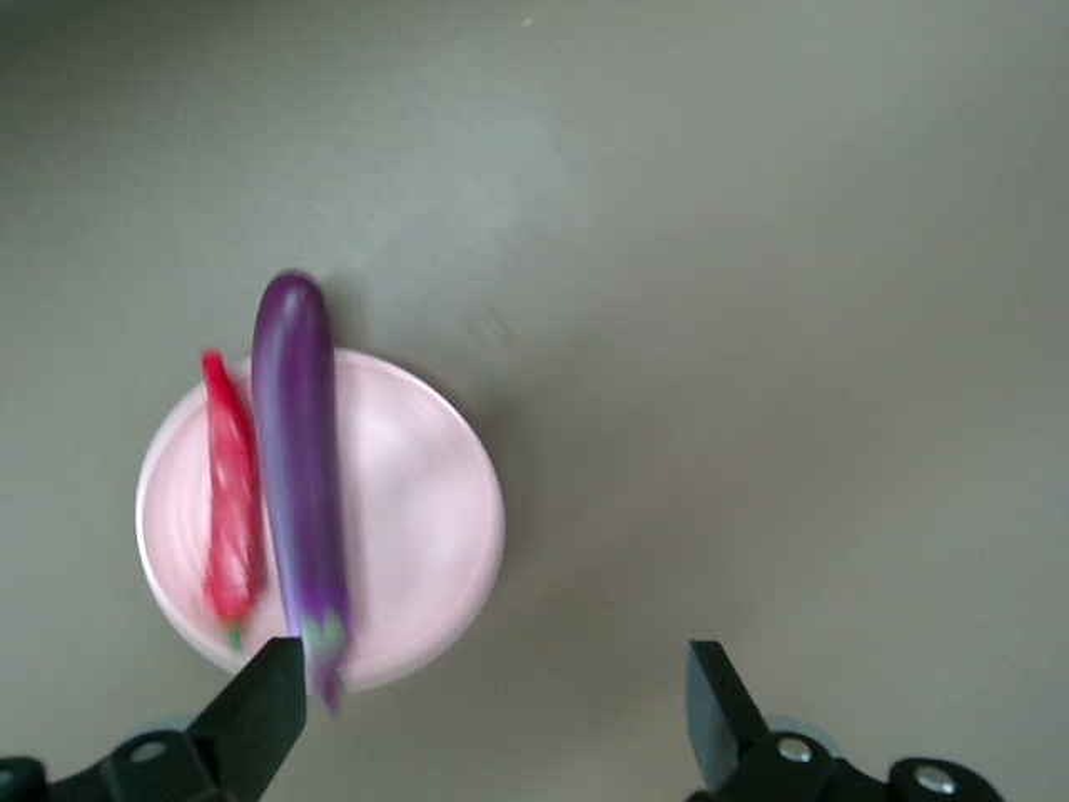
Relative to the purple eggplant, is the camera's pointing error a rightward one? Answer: yes
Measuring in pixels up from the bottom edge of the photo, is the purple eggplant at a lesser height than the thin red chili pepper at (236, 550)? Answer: no
